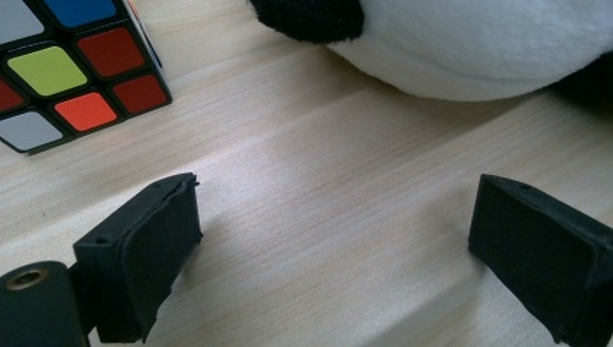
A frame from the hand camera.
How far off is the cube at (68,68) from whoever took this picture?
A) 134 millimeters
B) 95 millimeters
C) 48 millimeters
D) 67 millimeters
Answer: B
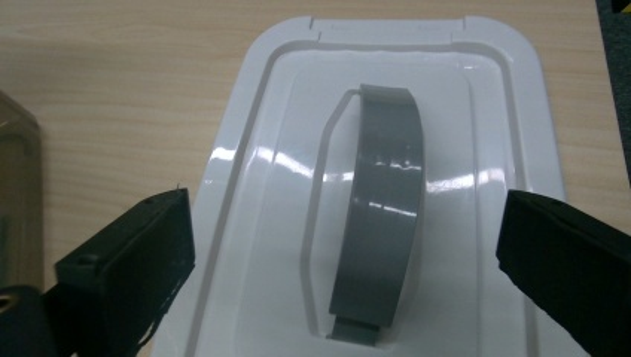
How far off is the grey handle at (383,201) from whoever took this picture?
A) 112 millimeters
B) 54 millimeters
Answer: A
